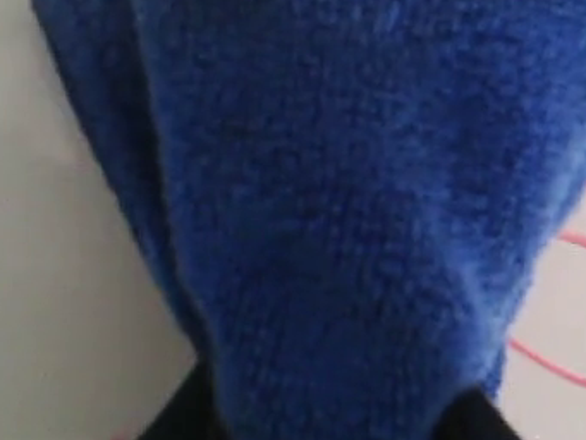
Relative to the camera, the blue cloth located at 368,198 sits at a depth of 9.4 centimetres.
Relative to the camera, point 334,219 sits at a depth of 9.4 centimetres.
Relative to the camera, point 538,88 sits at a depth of 9.7 centimetres.
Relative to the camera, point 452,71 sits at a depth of 9.5 centimetres.
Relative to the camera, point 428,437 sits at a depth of 9.2 centimetres.
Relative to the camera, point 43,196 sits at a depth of 12.0 centimetres.
